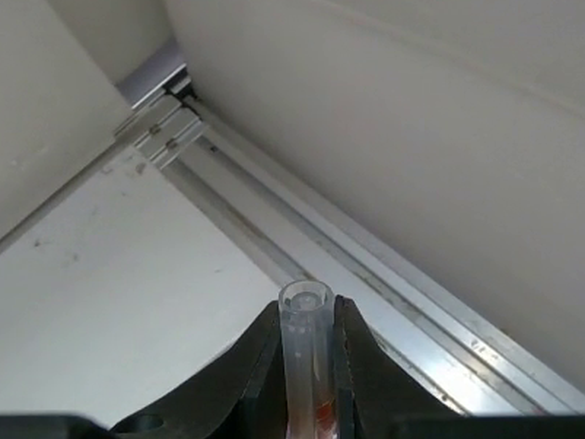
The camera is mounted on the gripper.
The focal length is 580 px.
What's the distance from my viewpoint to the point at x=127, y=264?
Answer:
440 millimetres from the camera.
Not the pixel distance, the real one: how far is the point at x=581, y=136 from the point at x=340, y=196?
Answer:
My estimate is 231 millimetres.
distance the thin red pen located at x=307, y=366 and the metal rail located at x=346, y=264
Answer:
278 millimetres or so.
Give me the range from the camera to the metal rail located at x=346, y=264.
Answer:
401 millimetres.
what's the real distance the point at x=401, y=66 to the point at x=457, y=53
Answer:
42 millimetres
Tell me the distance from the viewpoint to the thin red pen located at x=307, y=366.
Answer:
Looks like 126 millimetres.
